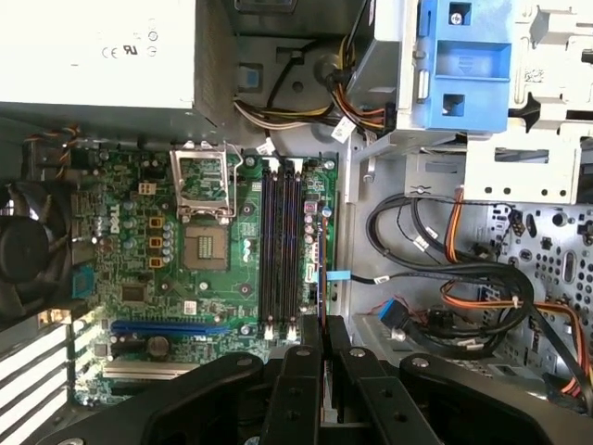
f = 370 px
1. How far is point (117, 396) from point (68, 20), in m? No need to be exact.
~0.32m
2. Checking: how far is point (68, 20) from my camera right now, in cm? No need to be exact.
~18cm
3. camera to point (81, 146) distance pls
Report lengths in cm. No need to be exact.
~33cm
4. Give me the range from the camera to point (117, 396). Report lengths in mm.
~348mm
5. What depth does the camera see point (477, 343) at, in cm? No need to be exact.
~27cm
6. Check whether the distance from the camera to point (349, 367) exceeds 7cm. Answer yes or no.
yes
